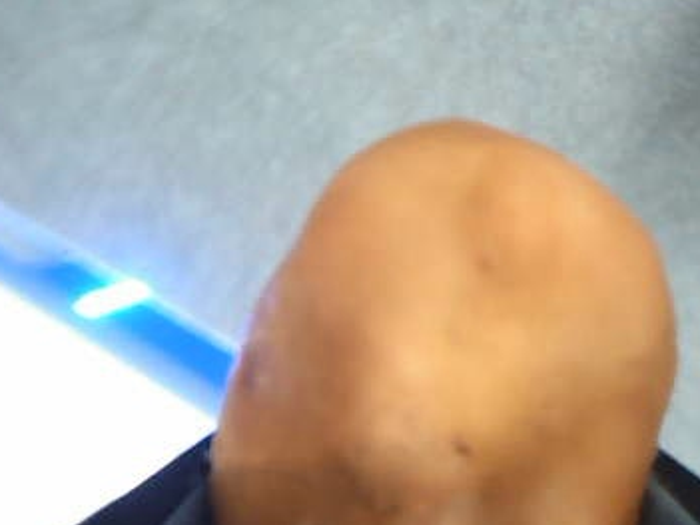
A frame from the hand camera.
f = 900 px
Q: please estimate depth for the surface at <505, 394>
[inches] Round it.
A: 4
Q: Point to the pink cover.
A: Not visible.
